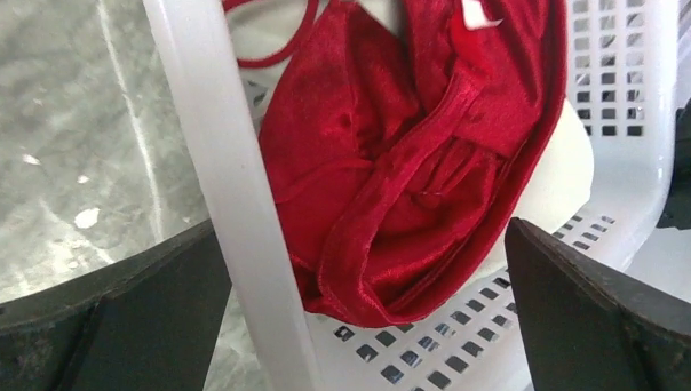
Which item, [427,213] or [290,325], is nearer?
[290,325]

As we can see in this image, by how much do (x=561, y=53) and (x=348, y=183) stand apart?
0.485ft

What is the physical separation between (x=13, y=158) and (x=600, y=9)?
0.933 feet

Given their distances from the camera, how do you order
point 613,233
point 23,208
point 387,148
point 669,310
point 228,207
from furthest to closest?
point 613,233 → point 387,148 → point 23,208 → point 228,207 → point 669,310

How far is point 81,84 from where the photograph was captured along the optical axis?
0.621 feet

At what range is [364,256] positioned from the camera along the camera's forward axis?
19.0cm

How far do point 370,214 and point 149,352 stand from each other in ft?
0.366

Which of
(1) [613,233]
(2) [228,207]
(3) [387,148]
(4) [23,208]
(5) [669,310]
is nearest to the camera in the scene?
(5) [669,310]

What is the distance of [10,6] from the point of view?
0.173m

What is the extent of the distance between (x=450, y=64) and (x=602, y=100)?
0.112 meters

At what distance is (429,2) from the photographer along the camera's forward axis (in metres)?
0.219

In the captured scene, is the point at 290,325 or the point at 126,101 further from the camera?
the point at 126,101

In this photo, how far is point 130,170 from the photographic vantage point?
0.205 metres

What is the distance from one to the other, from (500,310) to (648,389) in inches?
5.75

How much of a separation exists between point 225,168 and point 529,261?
0.080m

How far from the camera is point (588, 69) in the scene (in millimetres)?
274

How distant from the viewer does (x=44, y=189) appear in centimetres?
19.0

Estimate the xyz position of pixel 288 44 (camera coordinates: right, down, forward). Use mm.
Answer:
(-23, -62, 200)

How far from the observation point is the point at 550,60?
0.262 m

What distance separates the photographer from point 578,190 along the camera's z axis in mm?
271

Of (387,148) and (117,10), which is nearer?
(117,10)

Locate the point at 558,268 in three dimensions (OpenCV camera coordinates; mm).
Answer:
(46, 16, 102)

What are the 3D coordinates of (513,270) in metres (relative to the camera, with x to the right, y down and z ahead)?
(0.049, 0.022, 0.141)
